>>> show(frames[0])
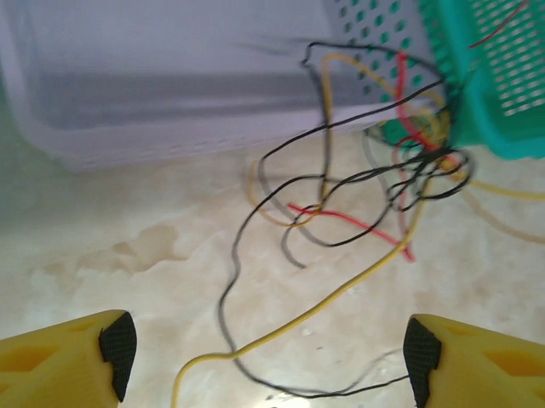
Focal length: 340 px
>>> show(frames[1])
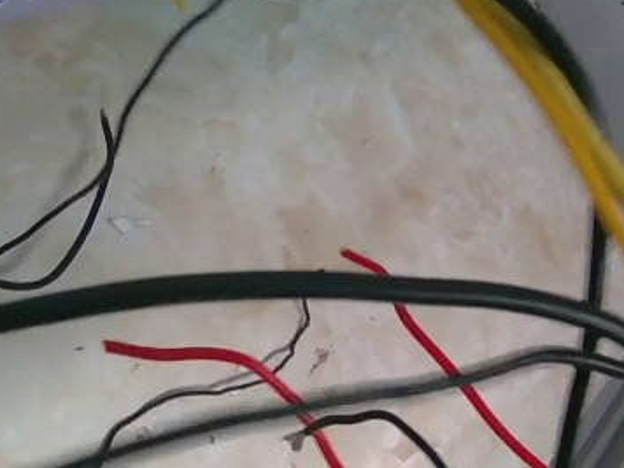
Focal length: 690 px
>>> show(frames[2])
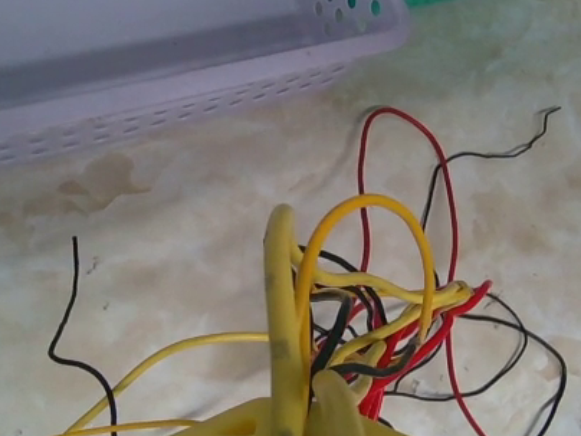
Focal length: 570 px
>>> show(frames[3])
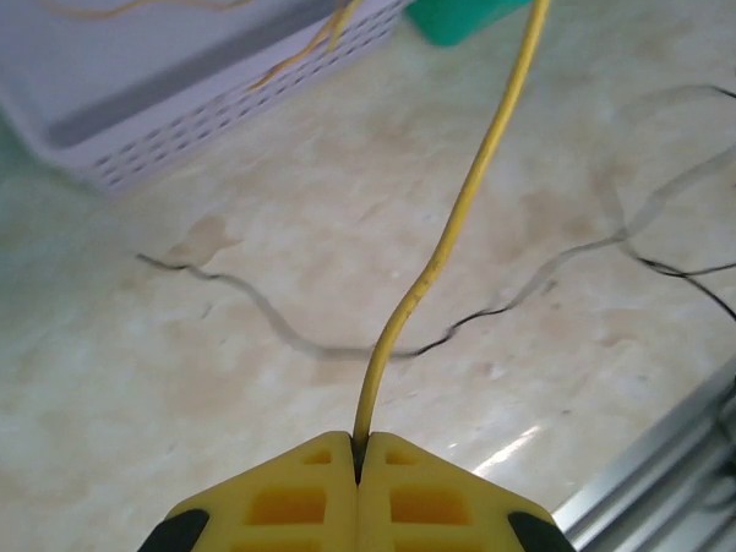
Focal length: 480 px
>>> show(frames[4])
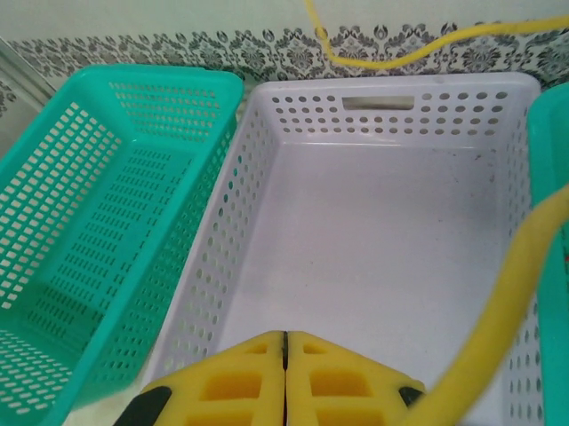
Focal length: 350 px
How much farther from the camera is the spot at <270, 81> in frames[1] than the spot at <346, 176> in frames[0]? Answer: 5.7 cm
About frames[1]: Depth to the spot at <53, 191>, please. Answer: About 25.7 cm
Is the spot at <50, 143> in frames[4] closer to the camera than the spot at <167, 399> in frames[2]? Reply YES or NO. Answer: NO
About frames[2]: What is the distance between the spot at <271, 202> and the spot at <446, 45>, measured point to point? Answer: About 18.3 cm
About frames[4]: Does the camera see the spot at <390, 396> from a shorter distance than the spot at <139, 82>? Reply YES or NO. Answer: YES
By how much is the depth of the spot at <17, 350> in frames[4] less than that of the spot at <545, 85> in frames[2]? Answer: 8.0 cm
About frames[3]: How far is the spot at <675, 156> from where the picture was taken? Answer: About 41.6 cm
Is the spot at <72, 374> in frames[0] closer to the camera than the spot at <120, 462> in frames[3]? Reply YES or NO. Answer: YES
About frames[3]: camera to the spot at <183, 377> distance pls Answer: About 28.8 cm
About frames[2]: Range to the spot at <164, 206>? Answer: About 30.6 cm
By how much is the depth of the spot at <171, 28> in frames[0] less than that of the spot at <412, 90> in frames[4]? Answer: 7.5 cm
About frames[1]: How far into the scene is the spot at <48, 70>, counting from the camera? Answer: About 27.5 cm
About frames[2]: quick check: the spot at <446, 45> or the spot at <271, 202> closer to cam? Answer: The spot at <271, 202>
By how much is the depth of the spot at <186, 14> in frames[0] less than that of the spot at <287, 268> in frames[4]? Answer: 10.0 cm
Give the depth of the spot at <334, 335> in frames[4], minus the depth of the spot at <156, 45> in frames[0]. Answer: 7.3 cm
